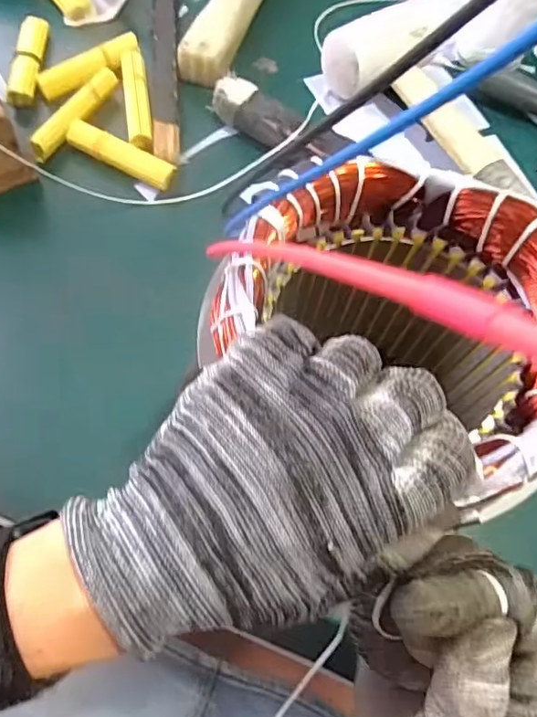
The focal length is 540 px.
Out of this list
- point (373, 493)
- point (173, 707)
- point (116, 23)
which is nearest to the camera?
point (373, 493)

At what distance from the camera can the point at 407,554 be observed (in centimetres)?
17.3

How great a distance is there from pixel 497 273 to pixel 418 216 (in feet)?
0.138

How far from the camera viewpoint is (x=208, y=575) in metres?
0.164

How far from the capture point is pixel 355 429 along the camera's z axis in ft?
0.529

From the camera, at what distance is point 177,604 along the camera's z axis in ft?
0.550

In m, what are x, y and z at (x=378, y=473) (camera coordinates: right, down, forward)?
(0.031, 0.034, 0.158)

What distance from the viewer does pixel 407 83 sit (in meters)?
0.468

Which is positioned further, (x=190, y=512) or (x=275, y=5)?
(x=275, y=5)

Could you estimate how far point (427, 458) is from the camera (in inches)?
6.29

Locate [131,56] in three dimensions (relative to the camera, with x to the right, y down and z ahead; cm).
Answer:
(-12.2, -26.4, 47.9)

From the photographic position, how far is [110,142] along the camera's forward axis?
0.438 meters

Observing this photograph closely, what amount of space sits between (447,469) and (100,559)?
0.111m

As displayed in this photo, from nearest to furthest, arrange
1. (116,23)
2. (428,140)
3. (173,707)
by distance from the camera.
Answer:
1. (173,707)
2. (428,140)
3. (116,23)

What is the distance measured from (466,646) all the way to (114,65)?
50.8 cm

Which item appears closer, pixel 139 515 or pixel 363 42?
pixel 139 515

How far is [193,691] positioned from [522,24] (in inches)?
24.02

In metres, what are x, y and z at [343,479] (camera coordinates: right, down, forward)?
(0.021, 0.036, 0.158)

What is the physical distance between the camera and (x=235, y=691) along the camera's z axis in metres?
0.448

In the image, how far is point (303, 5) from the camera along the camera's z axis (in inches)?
21.29

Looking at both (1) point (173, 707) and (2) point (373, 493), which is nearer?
(2) point (373, 493)

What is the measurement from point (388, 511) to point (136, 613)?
86 mm

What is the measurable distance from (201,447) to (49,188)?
0.361 m
